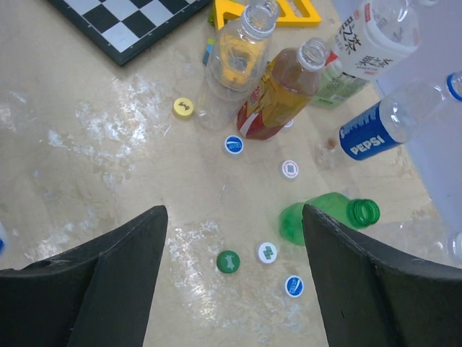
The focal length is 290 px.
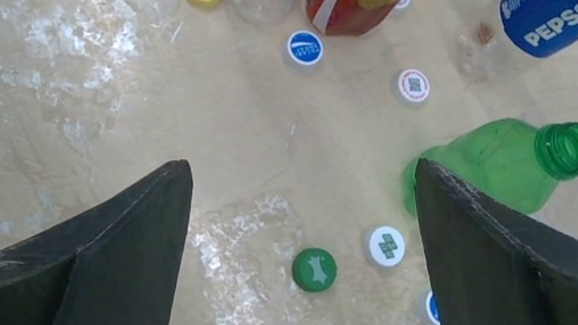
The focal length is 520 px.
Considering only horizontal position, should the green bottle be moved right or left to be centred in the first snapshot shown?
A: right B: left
B
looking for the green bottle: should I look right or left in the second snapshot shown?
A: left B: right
B
